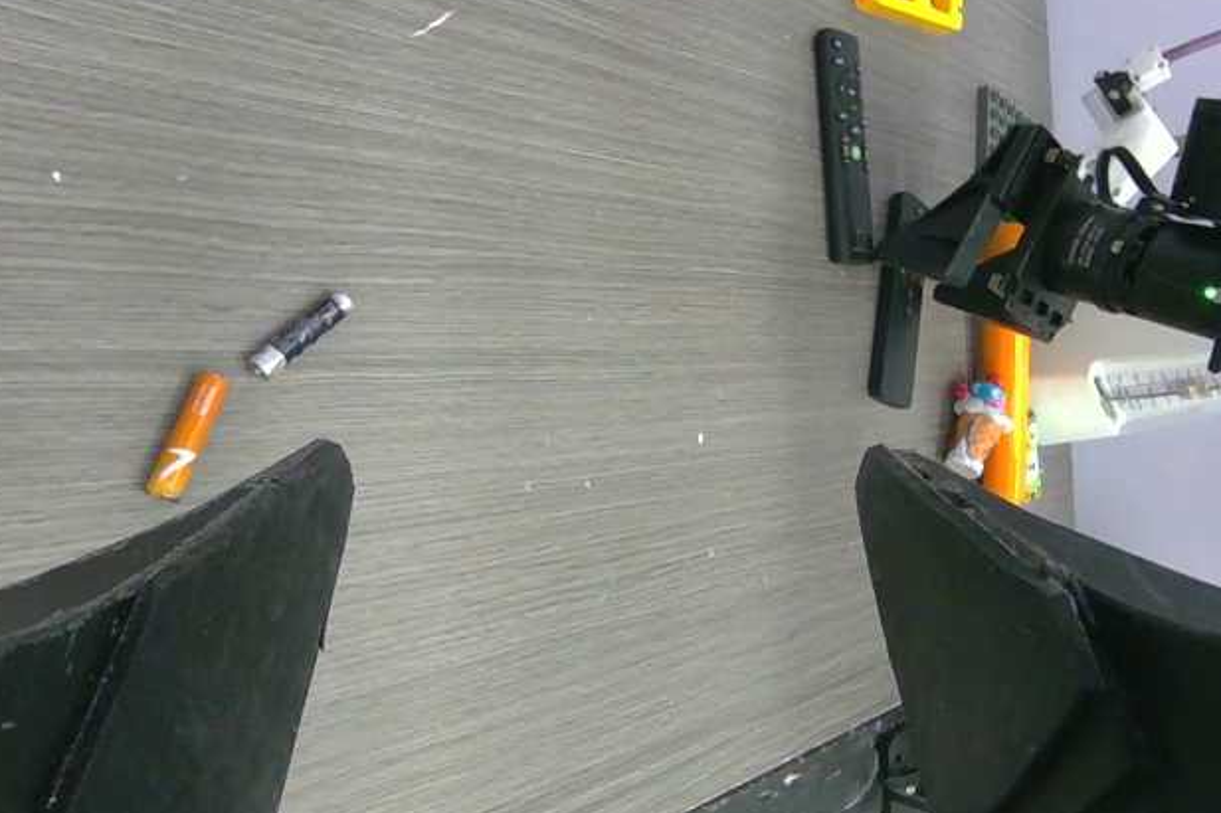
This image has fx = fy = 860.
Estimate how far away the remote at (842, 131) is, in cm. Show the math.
Actual size: about 14.9 cm
Opposite edges: (836, 31), (852, 262)
Size in the image = sqrt((852 - 836)^2 + (262 - 31)^2) = 232 px
Depth = focal length * actual size / size in the image = 860 * 14.9 / 232 = 55.2 cm
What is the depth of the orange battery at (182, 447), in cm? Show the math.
Actual size: about 4.3 cm
Opposite edges: (161, 496), (216, 374)
Size in the image = sqrt((216 - 161)^2 + (496 - 374)^2) = 134 px
Depth = focal length * actual size / size in the image = 860 * 4.3 / 134 = 27.6 cm
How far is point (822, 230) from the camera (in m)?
0.55
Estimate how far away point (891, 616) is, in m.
0.13
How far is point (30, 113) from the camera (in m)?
0.26
